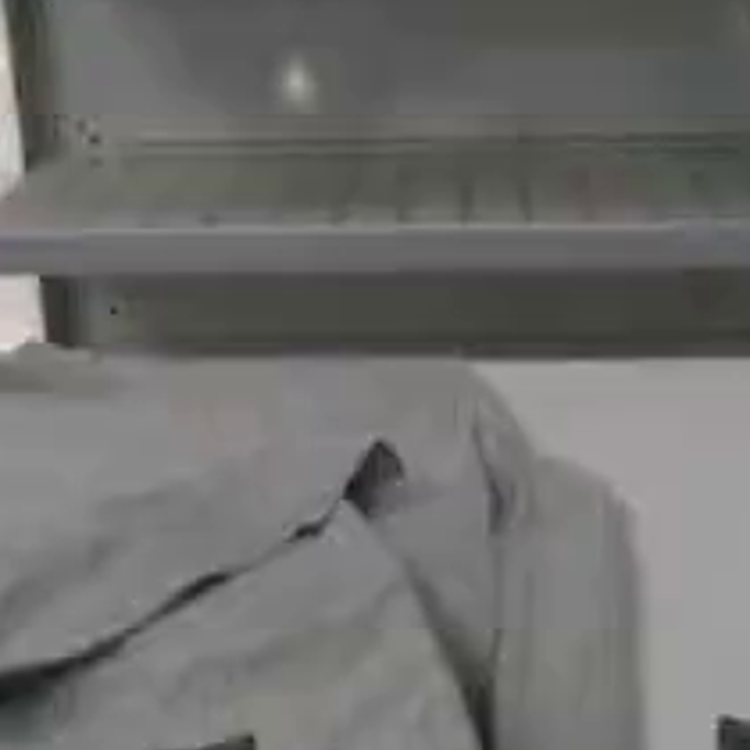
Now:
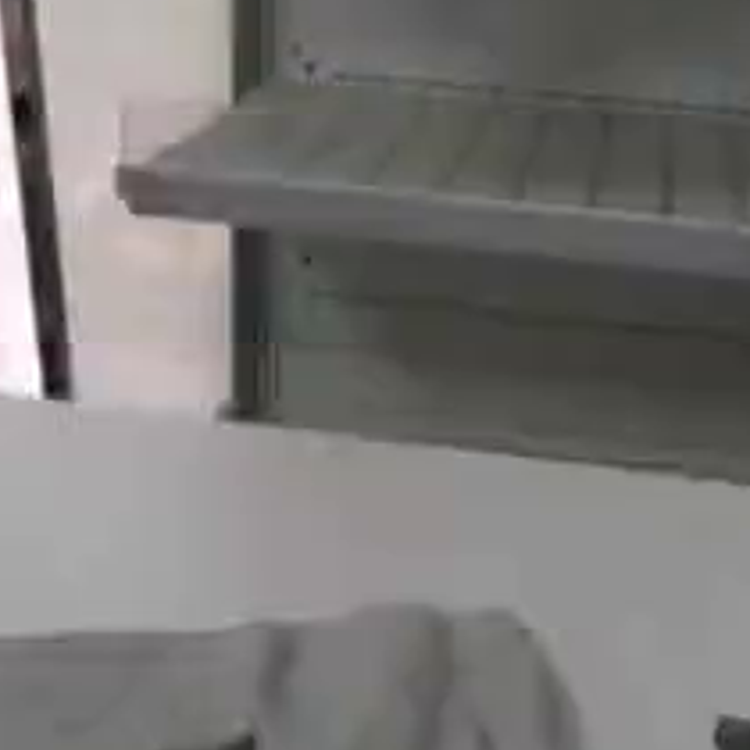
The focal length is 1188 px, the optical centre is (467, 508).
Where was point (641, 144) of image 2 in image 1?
[384, 173]
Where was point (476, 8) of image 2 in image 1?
[235, 74]
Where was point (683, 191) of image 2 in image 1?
[419, 204]
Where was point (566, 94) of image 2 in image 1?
[323, 140]
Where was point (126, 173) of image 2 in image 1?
out of view
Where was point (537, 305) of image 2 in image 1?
[325, 326]
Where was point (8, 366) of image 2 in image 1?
out of view
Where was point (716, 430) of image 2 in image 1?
hidden
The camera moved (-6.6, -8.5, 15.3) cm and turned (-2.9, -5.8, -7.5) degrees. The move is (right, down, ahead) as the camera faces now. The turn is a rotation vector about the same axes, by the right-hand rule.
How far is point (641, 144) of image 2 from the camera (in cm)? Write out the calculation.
Match in image 1: (384, 173)
Lens distortion: small
Corrected for the turn = (384, 173) rotated by (2.9, 5.8, 7.5) degrees = (553, 107)
Parallax in x = 553 - 641 = -88 px
Pixels from centre = 553 - 467 = 86 px
Depth = (focal length × move right - pixels from centre × move ahead) / parallax = (1188 × (-6.6) - 86 × 15.3) / (-88) = (-7840.8 - 1315.8) / (-88) = -9156.6 / (-88) = 104.1 cm
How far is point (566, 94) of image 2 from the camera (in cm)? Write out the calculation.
Match in image 1: (323, 140)
Lens distortion: small
Corrected for the turn = (323, 140) rotated by (2.9, 5.8, 7.5) degrees = (496, 67)
Parallax in x = 496 - 566 = -70 px
Pixels from centre = 496 - 467 = 29 px
Depth = (focal length × move right - pixels from centre × move ahead) / parallax = (1188 × (-6.6) - 29 × 15.3) / (-70) = (-7840.8 - 443.7) / (-70) = -8284.5 / (-70) = 118.3 cm
